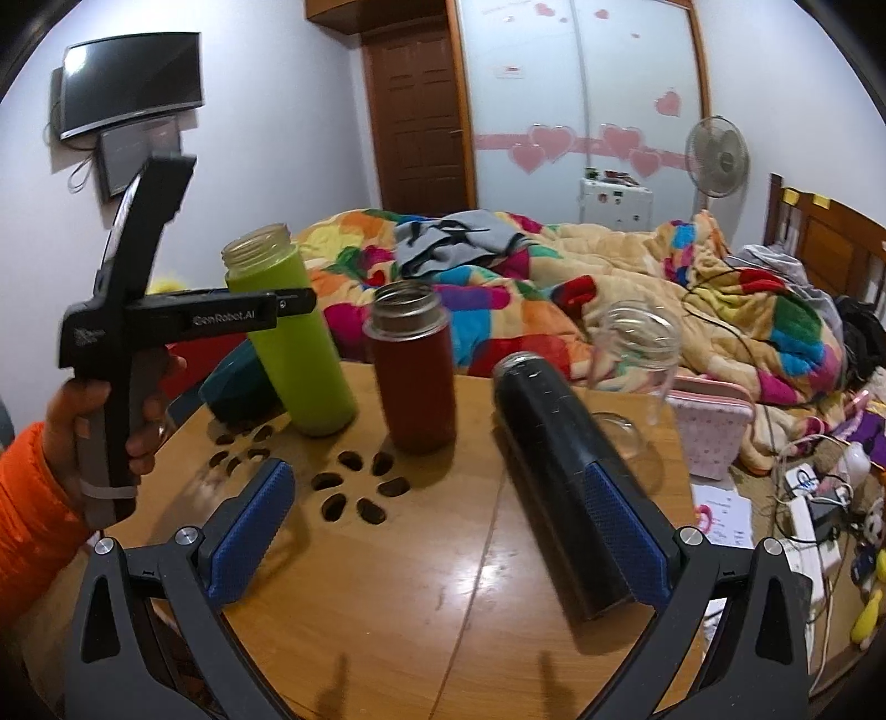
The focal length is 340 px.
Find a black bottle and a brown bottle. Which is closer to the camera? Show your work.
Black bottle: pixel (560, 476), depth ≈ 18.9 cm
Brown bottle: pixel (412, 371), depth ≈ 23.1 cm
Depths: 18.9 < 23.1
Answer: black bottle
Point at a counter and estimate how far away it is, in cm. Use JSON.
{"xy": [416, 581], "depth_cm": 18.6}
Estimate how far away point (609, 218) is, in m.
1.428
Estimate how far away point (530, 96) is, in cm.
150.2
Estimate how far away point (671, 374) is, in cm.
19.7
